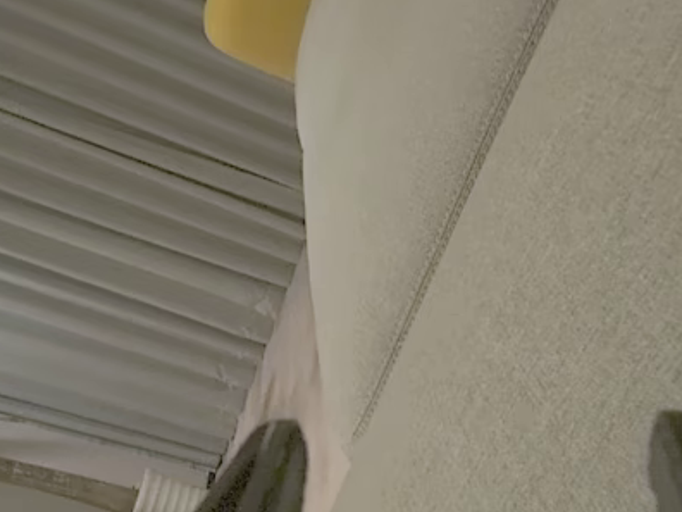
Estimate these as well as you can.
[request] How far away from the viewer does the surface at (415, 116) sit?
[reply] Looks like 27.6 inches.
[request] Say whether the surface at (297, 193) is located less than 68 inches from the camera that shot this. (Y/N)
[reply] N
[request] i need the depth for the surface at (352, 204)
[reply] The surface at (352, 204) sits about 32.3 inches away.
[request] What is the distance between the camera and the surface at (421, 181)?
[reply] It's about 26.0 inches away.
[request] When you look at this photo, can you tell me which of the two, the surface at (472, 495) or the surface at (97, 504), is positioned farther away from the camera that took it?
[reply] the surface at (97, 504)
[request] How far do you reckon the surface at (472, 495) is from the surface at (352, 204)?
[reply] 22.1 inches
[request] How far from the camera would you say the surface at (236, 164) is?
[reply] It's about 157.5 inches away.
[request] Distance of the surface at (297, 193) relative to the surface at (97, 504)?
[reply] Roughly 63.7 inches.
